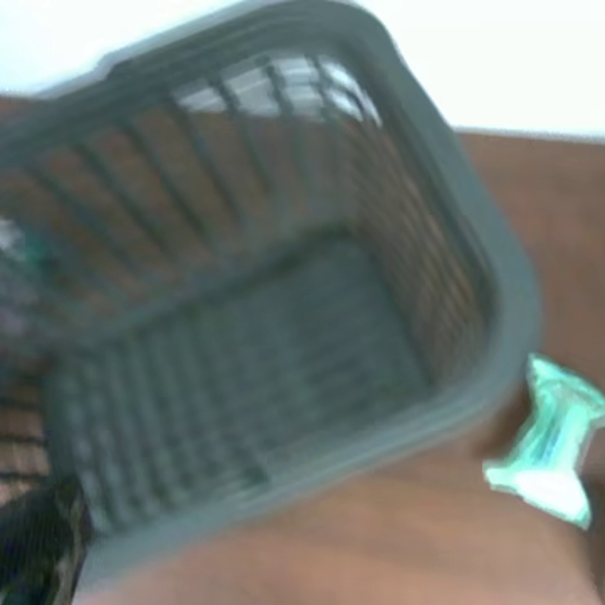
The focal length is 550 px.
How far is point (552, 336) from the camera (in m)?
0.543
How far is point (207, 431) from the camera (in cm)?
51.1
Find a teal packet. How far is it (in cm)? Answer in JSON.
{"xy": [533, 473], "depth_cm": 45.1}
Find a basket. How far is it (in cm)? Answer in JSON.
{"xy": [197, 261], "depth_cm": 56.3}
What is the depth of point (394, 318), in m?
0.535
